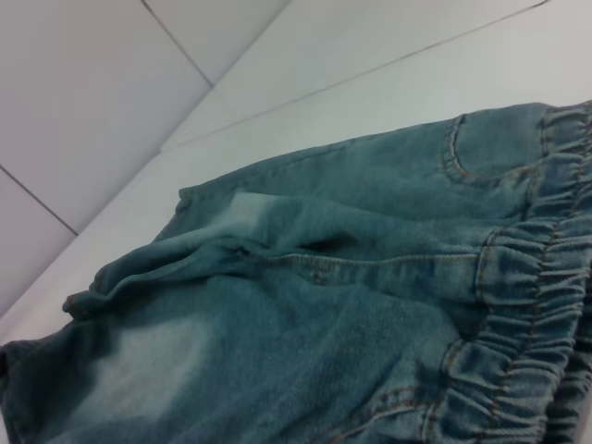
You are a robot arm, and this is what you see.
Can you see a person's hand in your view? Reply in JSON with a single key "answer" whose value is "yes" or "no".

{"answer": "no"}

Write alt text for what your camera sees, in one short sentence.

Faded blue denim clothing with an elastic waist lies crumpled on a white surface.

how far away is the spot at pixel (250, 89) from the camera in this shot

Looks like 89.7 cm.

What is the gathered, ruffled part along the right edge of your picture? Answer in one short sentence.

It is the elastic waistband of a denim garment.

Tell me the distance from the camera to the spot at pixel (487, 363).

Maybe 23.4 cm.

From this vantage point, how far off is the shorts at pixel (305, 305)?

The camera is 34.6 cm from the shorts at pixel (305, 305).

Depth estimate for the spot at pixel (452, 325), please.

Approximately 26.1 cm.

